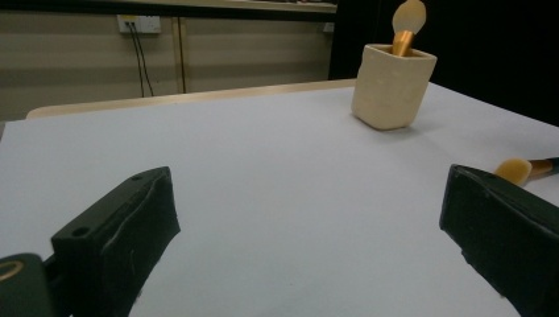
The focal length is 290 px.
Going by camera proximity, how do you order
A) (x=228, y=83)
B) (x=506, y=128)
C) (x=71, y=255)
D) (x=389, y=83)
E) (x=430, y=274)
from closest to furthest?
(x=71, y=255) → (x=430, y=274) → (x=389, y=83) → (x=506, y=128) → (x=228, y=83)

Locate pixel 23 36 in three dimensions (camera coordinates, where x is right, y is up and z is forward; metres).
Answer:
(-0.980, 0.467, 1.087)

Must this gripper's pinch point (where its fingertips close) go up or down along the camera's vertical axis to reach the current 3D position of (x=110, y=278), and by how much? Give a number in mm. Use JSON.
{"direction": "down", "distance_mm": 17}

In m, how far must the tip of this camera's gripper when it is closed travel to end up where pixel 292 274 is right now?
0.12

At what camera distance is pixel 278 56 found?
170.8cm

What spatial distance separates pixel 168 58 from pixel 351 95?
115.5 cm

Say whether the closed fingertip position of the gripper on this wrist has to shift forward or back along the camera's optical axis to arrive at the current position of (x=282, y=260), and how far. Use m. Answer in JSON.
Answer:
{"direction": "forward", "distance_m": 0.103}

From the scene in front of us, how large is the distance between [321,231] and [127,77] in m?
1.40

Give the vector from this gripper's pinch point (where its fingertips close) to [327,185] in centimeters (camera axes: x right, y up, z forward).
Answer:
(4.1, -2.1, 18.8)

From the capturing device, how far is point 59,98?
4.091 feet

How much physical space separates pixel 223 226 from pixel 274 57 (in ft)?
5.25

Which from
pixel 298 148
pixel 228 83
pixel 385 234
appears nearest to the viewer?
pixel 385 234

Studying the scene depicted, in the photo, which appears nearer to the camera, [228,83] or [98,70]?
[98,70]

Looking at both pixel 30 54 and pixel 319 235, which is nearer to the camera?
pixel 319 235

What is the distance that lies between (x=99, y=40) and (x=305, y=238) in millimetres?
1380

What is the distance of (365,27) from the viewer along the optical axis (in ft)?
4.42

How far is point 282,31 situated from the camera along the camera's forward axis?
1.64 meters

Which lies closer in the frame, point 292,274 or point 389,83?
point 292,274

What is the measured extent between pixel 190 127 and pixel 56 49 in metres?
1.18

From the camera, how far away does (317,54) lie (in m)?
1.85

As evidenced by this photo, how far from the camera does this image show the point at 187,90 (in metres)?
1.54

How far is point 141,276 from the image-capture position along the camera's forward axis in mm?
70

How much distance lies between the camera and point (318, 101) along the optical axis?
1.677 feet

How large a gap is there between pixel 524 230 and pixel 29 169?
369mm

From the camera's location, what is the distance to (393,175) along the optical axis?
0.33 metres

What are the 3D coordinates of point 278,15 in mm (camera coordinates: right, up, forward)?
(-4, 606, 1204)

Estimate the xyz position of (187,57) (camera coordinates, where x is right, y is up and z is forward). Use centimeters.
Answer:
(-46.9, 51.6, 145.4)
